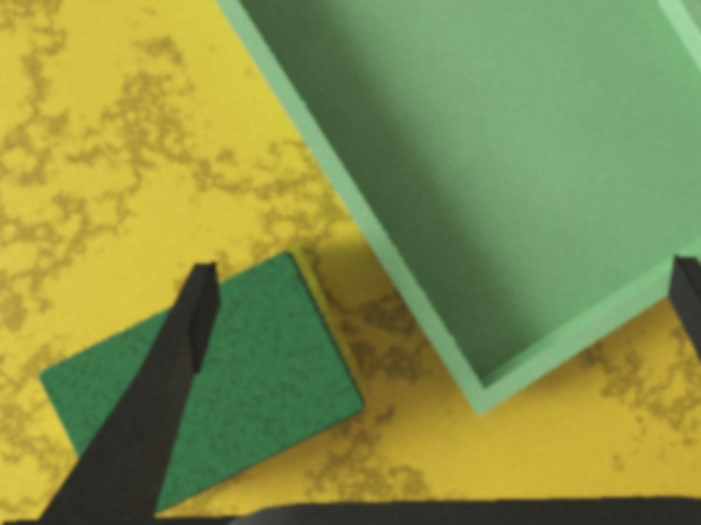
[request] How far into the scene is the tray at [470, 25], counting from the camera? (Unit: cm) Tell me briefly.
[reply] Around 31.6 cm.
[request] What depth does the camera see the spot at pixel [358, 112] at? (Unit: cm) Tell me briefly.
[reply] About 32.0 cm.
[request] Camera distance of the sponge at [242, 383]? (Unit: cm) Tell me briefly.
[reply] Close to 29.6 cm.
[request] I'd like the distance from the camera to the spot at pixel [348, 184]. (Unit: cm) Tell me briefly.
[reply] 30.5 cm from the camera.
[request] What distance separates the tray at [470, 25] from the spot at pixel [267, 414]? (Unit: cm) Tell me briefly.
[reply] About 15.6 cm, straight-line.
